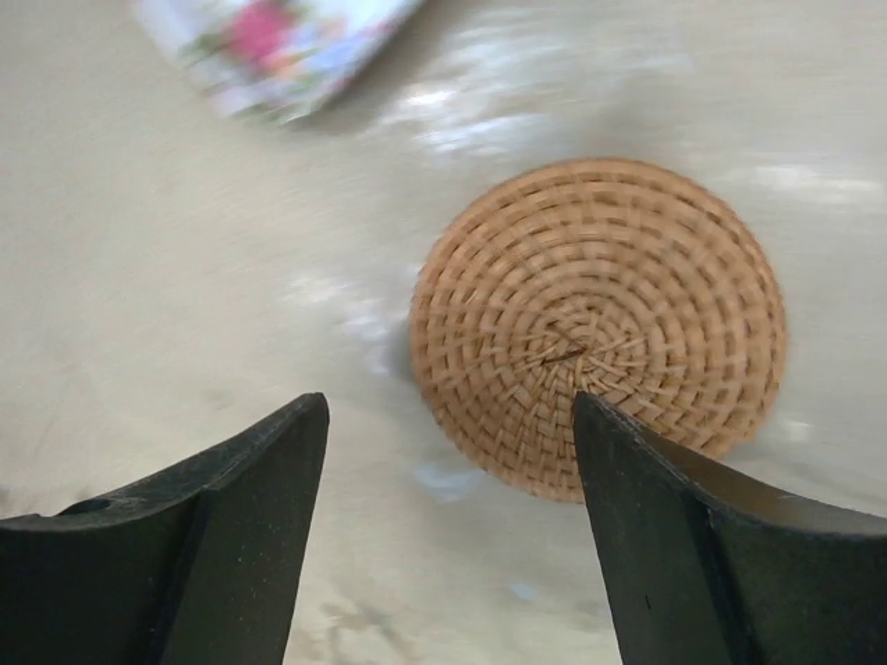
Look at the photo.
If the image were cropped to keep only x >= width / 2, would the part of the flowered tray @ (269, 61) be cut out?
A) yes
B) no
Answer: A) yes
If a hand at the photo's centre reaches for the flowered tray @ (269, 61), does it go left or right?
A) left
B) right
Answer: A) left
In which direction, left or right, would the round woven coaster @ (604, 277) travel across the frame if it were taken away from the middle?
A) right
B) left
Answer: A) right
